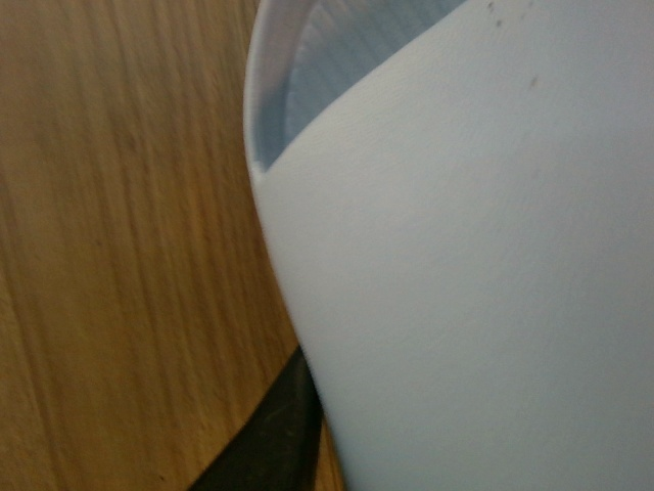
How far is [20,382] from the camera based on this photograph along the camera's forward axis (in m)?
0.153

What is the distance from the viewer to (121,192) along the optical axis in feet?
0.453

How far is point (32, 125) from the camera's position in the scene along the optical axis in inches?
5.54

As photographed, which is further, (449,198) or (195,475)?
(195,475)

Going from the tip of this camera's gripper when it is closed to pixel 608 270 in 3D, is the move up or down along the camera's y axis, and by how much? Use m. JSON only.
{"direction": "up", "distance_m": 0.019}

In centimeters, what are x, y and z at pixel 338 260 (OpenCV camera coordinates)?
(0.2, 0.2, 7.4)

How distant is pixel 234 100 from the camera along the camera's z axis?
0.129 m

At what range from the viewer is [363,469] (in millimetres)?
73

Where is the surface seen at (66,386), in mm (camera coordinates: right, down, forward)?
(-96, 50, 150)

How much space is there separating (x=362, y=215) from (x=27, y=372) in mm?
153

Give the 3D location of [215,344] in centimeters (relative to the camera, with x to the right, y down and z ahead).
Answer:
(-3.8, 3.2, 13.9)

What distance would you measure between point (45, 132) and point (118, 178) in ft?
0.103

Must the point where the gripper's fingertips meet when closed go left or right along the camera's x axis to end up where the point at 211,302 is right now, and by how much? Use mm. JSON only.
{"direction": "left", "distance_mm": 48}

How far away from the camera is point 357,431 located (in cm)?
7.3

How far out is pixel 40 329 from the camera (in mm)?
149

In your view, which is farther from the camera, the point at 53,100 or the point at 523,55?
the point at 53,100

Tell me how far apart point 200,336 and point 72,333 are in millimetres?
50

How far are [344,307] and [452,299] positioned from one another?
1.9 cm

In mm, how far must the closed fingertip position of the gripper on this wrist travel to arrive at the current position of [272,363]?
47

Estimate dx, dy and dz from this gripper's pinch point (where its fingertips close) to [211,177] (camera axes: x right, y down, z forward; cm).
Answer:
(-4.7, -4.5, 3.1)

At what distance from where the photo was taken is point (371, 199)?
70 millimetres

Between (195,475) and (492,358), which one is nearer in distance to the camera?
(492,358)

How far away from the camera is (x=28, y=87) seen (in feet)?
0.457

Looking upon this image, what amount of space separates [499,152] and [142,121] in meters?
0.117

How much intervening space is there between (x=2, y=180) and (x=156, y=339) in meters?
0.080
